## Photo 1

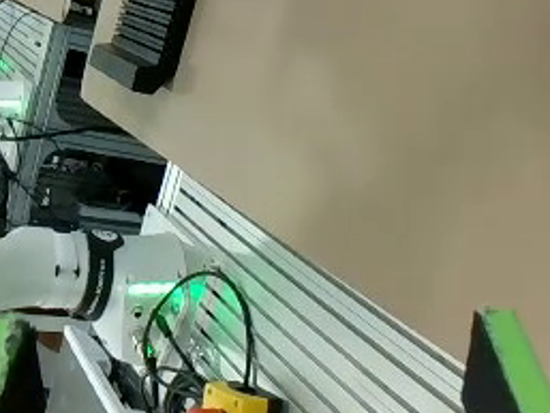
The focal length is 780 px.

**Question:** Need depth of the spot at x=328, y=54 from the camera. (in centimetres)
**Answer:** The distance from the camera to the spot at x=328, y=54 comes out to 63.7 cm.

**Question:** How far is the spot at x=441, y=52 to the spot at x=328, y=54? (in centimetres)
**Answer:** The spot at x=441, y=52 and the spot at x=328, y=54 are 13.7 cm apart.

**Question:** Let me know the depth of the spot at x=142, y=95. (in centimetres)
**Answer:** The spot at x=142, y=95 is at a depth of 95.0 cm.

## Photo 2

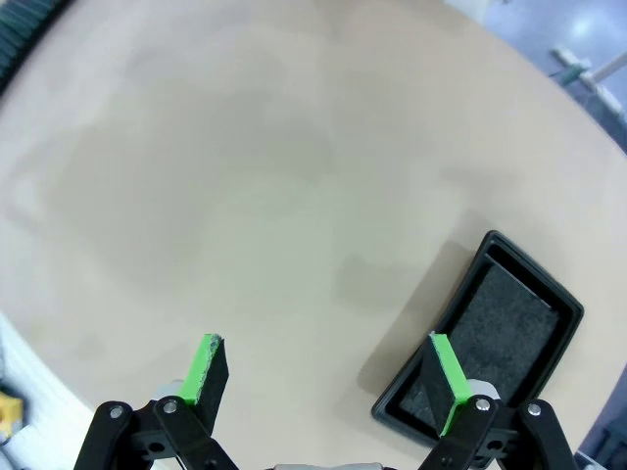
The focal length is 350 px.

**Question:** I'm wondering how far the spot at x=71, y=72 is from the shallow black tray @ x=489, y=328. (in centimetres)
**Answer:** The real-world distance between the shallow black tray @ x=489, y=328 and the spot at x=71, y=72 is approximately 53.5 cm.

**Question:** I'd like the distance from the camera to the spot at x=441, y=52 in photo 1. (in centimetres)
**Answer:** The camera sees the spot at x=441, y=52 in photo 1 at a depth of 52.3 cm.

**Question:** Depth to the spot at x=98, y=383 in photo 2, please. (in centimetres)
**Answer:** The distance between the lens and the spot at x=98, y=383 in photo 2 is 29.9 cm.

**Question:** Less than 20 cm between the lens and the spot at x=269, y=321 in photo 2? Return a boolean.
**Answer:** False

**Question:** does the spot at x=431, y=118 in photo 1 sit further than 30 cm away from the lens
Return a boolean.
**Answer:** True

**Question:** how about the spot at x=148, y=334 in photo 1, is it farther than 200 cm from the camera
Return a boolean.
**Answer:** False

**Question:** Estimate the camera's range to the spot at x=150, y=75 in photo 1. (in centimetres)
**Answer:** The camera depth at the spot at x=150, y=75 in photo 1 is 86.4 cm.

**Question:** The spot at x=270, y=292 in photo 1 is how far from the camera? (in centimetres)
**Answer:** The camera sees the spot at x=270, y=292 in photo 1 at a depth of 93.2 cm.

